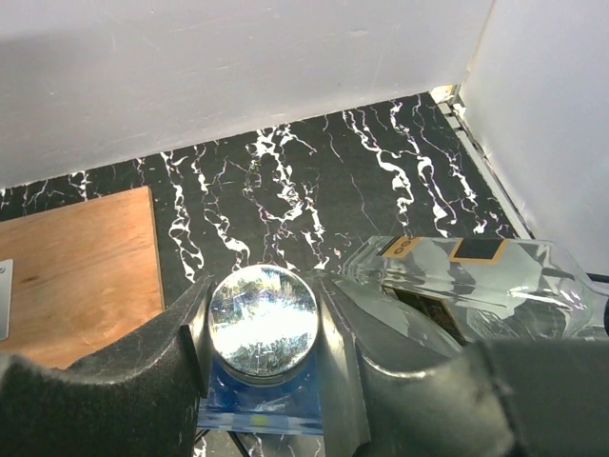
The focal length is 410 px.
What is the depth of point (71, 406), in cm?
4.5
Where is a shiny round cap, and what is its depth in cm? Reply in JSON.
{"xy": [263, 308], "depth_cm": 12.2}
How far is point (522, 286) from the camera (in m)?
0.26
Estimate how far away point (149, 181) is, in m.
0.55
